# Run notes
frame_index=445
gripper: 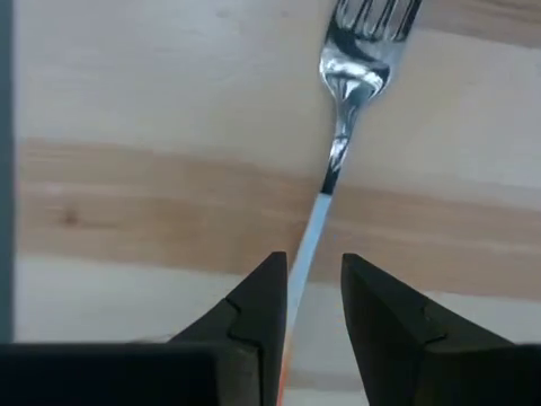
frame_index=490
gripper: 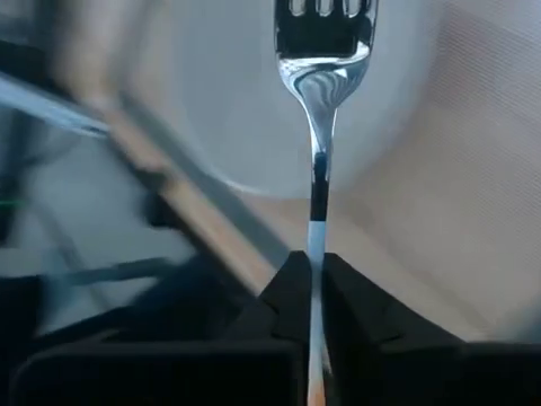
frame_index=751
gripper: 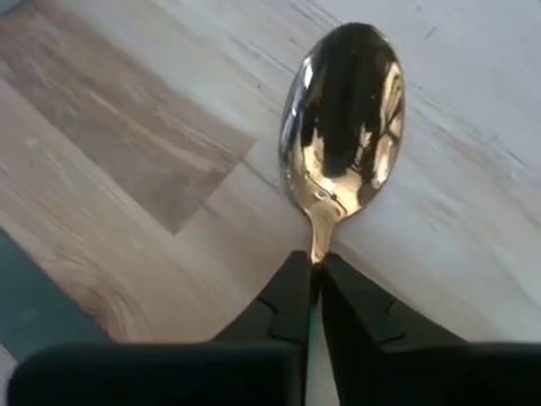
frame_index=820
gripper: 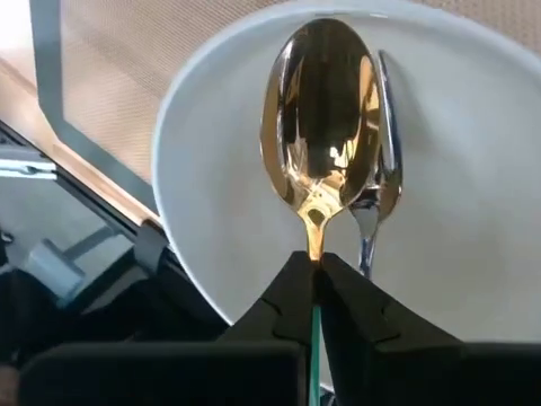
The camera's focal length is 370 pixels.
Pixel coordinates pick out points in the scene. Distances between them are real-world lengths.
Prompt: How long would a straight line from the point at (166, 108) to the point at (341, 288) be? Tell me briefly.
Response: Best guess: 7.8 cm.

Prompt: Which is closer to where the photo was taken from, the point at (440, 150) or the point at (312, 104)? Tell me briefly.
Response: Going with the point at (312, 104).

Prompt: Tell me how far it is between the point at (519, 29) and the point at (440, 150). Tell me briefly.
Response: About 4.9 cm, straight-line.

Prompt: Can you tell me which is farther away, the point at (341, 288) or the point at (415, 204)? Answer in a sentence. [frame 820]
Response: The farther one is the point at (415, 204).

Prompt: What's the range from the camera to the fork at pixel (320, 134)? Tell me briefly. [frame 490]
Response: Around 10.5 cm.

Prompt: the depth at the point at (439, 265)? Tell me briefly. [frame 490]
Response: Close to 21.1 cm.

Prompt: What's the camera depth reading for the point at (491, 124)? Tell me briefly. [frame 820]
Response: Roughly 13.5 cm from the viewpoint.

